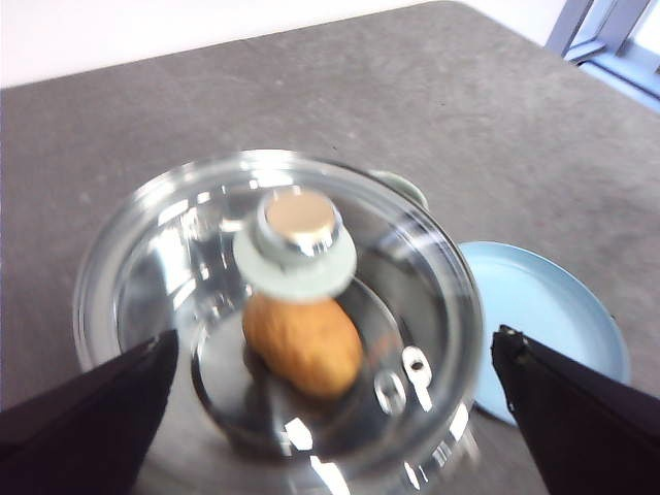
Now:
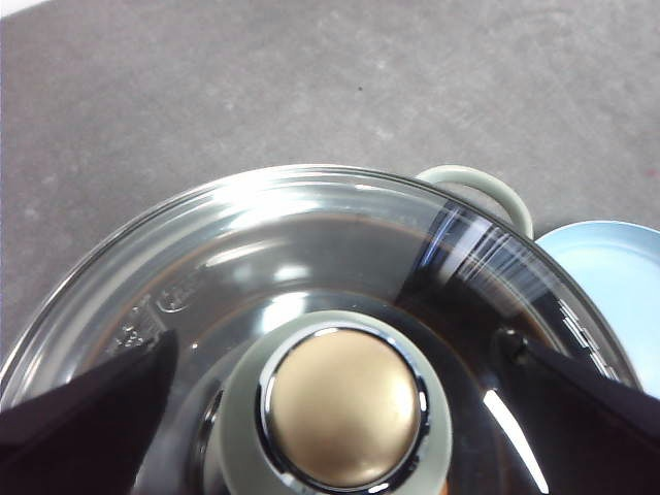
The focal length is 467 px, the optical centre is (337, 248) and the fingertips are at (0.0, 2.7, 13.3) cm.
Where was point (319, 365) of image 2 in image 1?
[291, 204]
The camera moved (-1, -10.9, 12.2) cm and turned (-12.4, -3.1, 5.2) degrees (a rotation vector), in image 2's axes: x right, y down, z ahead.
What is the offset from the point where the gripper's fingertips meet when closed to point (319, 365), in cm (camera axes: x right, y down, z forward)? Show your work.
Same point in image 1: (291, 204)
Lens distortion: small
With the camera's turn undone = (291, 204) rotated by (12.4, 3.1, -5.2) degrees = (306, 102)
Parallax in y = 102 - 365 = -263 px
Pixels from centre = 102 - 248 = -146 px
Depth = (focal length * move down - pixels from centre * move ahead) / parallax = (467 * (-10.9) - (-146) * 12.2) / (-263) = (-5090.3 - (-1781.2)) / (-263) = -3309.1 / (-263) = 12.6 cm
Right of the camera = (x - centre x) * depth / focal length = (319 - 337) * 12.6 / 467 = -0.5 cm
Down from the camera = (y - centre y) * depth / focal length = (365 - 248) * 12.6 / 467 = 3.2 cm
From the fingertips = (right, down, depth) - fingertips = (-0.5, 3.2, 12.6) - (0.0, 2.7, 13.3) = (-0.5, 0.5, -0.7) cm
Between the fingers? yes
